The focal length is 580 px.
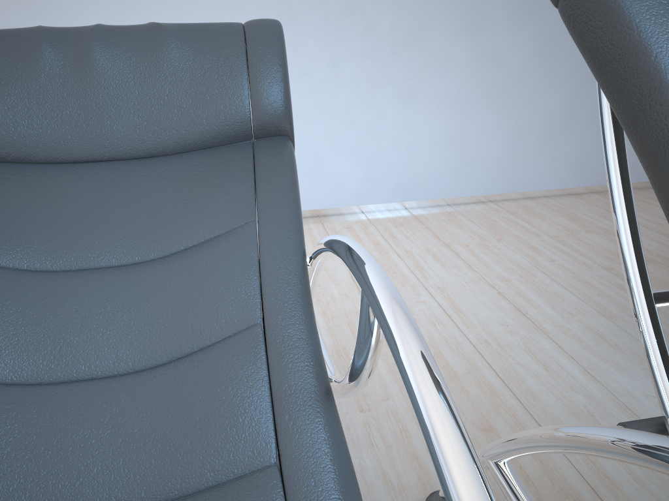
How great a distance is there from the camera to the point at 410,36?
2940mm

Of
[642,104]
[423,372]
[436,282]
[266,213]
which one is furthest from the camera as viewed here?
[436,282]

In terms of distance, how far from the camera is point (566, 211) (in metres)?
3.10

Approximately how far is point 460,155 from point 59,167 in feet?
8.10

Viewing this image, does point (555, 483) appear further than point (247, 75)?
Yes

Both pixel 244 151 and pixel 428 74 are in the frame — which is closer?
pixel 244 151

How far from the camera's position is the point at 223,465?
29.1 inches

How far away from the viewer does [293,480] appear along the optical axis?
71 cm

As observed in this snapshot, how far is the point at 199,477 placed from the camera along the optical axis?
0.73 meters

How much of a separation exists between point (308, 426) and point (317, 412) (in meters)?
0.02

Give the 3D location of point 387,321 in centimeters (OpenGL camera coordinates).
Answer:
(5, -7, -54)

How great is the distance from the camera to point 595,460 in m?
1.29

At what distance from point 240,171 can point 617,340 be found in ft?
4.40

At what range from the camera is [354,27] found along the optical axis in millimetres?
2877

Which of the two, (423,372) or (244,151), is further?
(244,151)

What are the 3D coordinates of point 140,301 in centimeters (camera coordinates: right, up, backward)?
(-30, -8, -89)

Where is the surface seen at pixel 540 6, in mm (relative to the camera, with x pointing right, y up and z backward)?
(1069, 1269, -3006)

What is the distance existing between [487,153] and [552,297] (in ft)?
4.36

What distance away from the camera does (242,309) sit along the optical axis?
863 millimetres

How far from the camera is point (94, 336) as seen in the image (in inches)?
33.7

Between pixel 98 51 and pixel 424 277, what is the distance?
5.03 ft

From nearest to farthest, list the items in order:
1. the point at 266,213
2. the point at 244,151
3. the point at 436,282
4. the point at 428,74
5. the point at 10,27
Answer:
1. the point at 266,213
2. the point at 244,151
3. the point at 436,282
4. the point at 10,27
5. the point at 428,74

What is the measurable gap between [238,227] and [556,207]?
2598mm
